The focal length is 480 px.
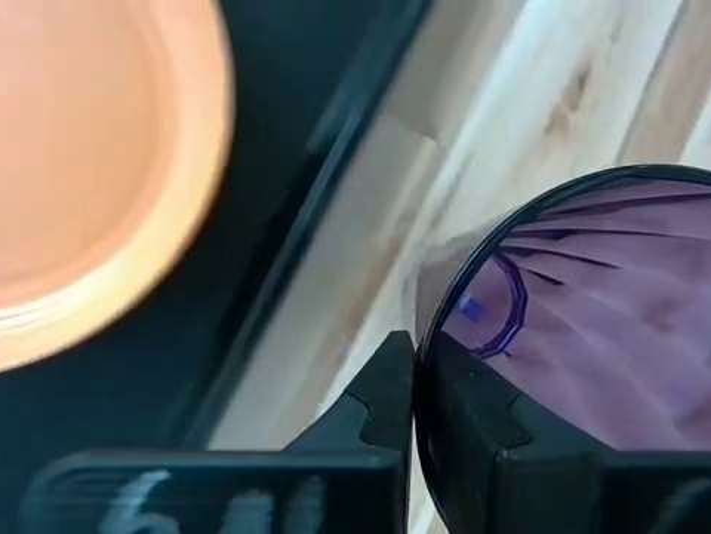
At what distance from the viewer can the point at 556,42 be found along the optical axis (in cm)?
27.6

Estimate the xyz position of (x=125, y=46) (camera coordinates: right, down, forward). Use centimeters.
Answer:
(-11.1, -10.6, 23.7)

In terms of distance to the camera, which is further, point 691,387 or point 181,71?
point 181,71

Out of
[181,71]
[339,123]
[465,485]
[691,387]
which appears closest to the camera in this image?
[465,485]

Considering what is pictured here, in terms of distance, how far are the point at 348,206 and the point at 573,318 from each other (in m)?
0.149

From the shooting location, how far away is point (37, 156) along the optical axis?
0.234 meters

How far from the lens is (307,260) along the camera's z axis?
10.21 inches

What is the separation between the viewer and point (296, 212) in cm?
25.1

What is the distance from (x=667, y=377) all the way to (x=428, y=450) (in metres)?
0.077

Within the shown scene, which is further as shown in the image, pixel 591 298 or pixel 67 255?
pixel 67 255

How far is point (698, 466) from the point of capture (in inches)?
1.35

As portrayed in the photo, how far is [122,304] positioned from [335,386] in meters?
0.114

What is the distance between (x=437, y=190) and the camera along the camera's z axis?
0.269 m

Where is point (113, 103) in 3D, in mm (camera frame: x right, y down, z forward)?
(-117, -79, 237)

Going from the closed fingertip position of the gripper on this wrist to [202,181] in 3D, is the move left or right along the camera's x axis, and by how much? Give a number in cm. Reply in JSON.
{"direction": "left", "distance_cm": 8.4}

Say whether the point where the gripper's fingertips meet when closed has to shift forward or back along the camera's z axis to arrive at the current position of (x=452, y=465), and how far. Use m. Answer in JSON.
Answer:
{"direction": "back", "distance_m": 0.031}

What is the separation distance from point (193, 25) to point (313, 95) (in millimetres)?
65

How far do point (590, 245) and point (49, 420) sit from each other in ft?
0.846

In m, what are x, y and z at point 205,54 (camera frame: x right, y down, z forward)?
(-0.068, -0.096, 0.221)

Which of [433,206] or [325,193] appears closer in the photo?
[325,193]

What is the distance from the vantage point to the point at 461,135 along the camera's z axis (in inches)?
10.63

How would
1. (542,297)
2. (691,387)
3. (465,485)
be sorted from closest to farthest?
(465,485) → (691,387) → (542,297)

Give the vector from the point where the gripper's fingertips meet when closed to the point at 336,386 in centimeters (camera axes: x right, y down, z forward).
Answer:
(-2.5, 4.5, 15.5)

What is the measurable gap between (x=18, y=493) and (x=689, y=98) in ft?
1.431

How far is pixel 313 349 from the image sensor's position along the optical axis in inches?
10.28

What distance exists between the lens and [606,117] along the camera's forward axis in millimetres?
282

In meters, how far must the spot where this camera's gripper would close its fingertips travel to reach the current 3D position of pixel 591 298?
0.061
